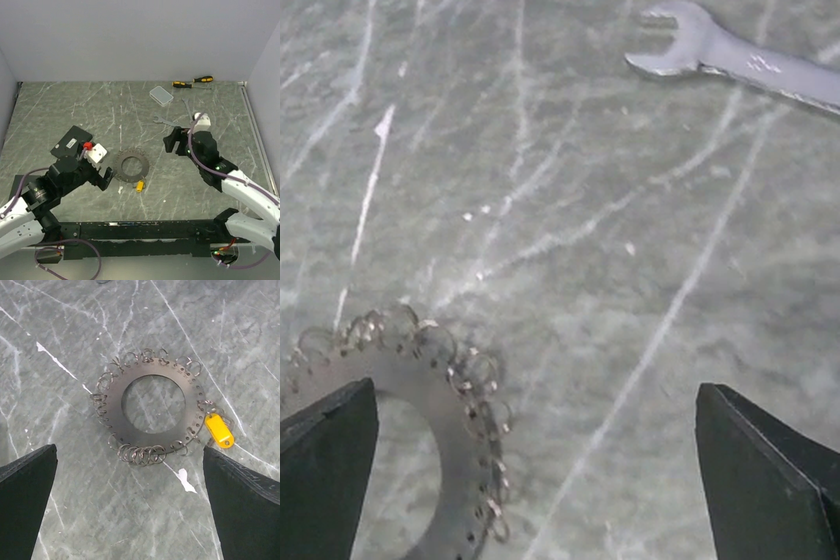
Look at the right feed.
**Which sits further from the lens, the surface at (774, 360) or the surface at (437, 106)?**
surface at (437, 106)

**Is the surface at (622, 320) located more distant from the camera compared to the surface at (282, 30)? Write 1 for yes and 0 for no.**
0

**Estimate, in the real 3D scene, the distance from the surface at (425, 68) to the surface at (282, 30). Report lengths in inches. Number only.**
5.3

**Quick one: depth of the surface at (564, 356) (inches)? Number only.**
12.5

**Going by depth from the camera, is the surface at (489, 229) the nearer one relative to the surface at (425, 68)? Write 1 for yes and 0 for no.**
1

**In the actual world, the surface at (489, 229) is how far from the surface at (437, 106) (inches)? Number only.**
3.6

